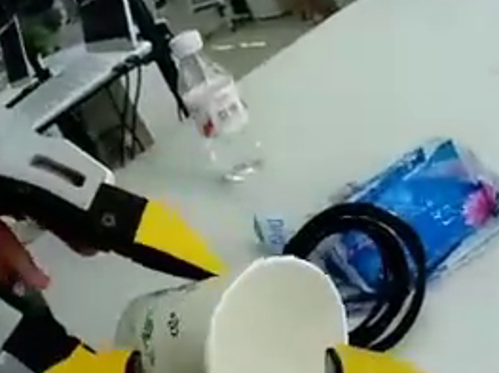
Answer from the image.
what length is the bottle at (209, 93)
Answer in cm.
17.4 cm
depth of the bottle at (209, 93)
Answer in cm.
41.0 cm
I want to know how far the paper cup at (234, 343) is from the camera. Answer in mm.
113 mm
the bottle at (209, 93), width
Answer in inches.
2.2 in
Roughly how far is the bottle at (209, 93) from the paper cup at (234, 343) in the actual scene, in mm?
326 mm
